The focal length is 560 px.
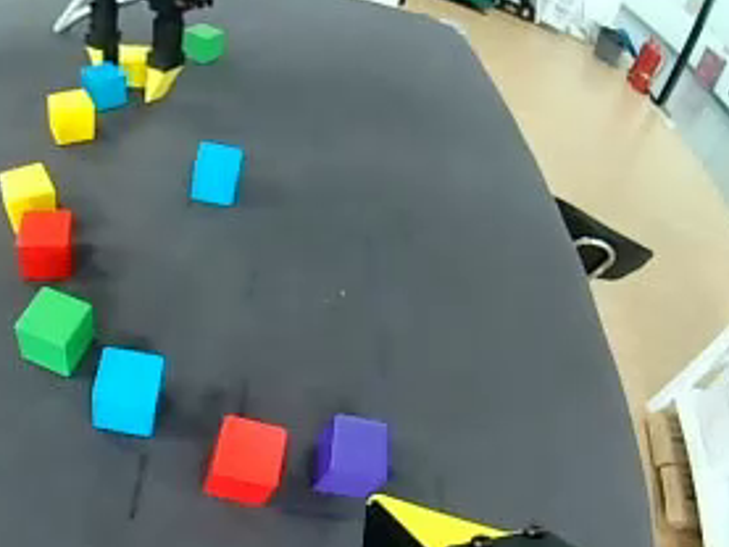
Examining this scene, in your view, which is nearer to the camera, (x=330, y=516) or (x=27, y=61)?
(x=330, y=516)

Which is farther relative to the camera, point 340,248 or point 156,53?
point 156,53

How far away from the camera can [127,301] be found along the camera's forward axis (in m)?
0.296

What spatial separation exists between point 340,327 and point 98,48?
1.026 ft

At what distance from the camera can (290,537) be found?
0.239 metres

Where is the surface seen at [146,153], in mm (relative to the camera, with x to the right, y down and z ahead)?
(-160, -93, 390)

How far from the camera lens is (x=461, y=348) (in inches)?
13.98

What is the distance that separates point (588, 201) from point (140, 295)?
2.200 meters

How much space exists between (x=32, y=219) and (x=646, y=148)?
128.94 inches

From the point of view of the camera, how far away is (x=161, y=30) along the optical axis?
39.5 cm

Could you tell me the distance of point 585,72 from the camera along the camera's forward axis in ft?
11.202

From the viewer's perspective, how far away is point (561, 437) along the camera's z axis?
335mm

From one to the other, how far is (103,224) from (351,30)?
0.460 metres

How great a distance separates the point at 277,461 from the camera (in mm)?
233

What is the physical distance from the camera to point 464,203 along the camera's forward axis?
1.531 feet

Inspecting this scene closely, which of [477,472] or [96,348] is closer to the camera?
[96,348]

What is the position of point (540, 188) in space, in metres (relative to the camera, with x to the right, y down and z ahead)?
(0.179, -0.084, 0.532)
